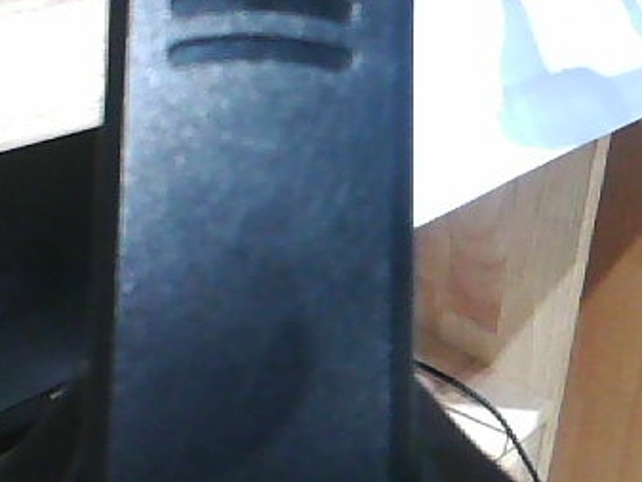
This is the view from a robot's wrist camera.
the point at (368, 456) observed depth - 0.082 meters
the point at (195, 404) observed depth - 0.081 meters
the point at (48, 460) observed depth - 0.084 meters
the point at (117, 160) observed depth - 0.082 meters
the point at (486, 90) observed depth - 0.464 meters
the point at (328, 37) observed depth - 0.085 meters
